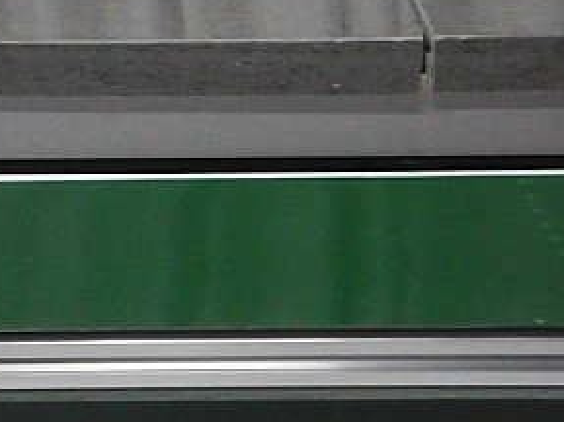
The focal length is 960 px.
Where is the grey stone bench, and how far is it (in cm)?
(551, 42), 63.4 cm
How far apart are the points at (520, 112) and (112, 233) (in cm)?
36.1
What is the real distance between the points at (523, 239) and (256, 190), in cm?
12.9
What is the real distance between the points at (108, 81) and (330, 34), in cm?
15.5
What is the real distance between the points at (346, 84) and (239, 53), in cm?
7.6
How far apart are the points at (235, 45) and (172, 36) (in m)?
0.04
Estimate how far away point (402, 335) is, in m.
0.34
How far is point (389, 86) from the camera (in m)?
0.66
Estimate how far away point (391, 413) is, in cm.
40.8
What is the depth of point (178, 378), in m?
0.35
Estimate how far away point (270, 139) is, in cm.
69.1
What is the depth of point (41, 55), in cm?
64.9
